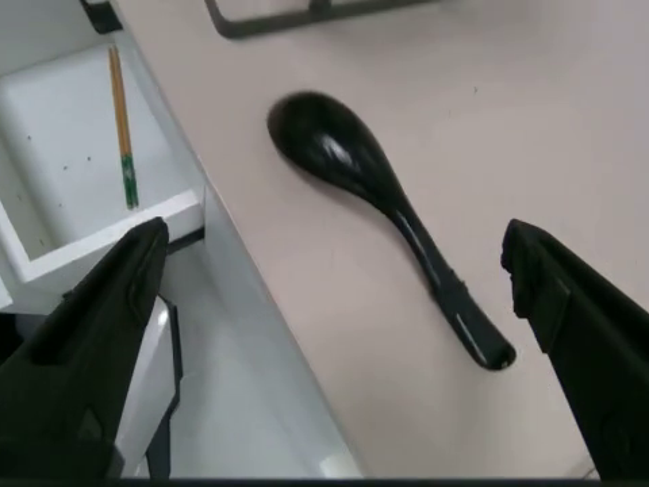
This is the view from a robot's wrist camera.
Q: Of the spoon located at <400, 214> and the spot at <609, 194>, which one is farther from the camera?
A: the spot at <609, 194>
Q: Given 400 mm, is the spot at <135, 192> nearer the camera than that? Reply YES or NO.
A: NO
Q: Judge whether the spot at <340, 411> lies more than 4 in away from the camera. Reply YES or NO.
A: YES
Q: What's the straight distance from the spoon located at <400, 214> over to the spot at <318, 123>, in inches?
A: approx. 2.2 in
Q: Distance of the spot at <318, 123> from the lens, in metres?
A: approx. 0.199 m
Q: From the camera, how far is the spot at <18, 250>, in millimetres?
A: approx. 422 mm
